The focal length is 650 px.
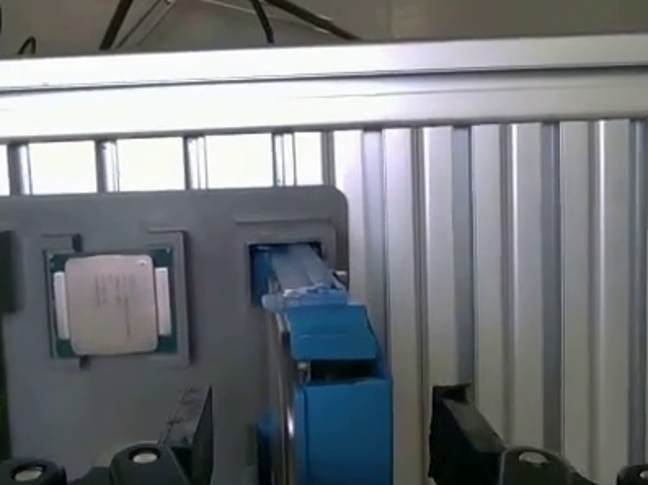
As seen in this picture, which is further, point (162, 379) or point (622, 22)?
point (622, 22)

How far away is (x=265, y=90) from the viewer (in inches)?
11.57

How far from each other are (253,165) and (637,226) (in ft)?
0.601

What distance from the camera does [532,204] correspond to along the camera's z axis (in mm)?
310

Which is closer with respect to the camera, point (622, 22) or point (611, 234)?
point (611, 234)

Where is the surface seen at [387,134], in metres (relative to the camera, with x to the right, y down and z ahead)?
(0.029, -0.050, 0.300)

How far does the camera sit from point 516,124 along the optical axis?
0.308 metres

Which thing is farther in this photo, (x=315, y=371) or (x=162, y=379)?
(x=162, y=379)

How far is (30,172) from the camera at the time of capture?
286 millimetres

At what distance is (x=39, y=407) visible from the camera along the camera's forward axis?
0.912ft

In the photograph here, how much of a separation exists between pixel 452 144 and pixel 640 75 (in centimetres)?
9.5

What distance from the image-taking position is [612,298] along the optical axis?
0.315 m

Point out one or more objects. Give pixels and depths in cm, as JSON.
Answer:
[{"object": "blue bracket", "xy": [320, 335], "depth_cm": 14.7}, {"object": "small square silver chip", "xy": [116, 304], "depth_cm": 27.1}]

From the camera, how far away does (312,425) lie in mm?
138

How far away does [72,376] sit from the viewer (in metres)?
0.278

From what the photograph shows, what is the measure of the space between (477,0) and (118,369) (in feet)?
3.387

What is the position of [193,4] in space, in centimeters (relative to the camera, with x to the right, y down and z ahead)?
(-21.9, -40.1, 105.4)

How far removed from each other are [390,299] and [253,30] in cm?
86.9
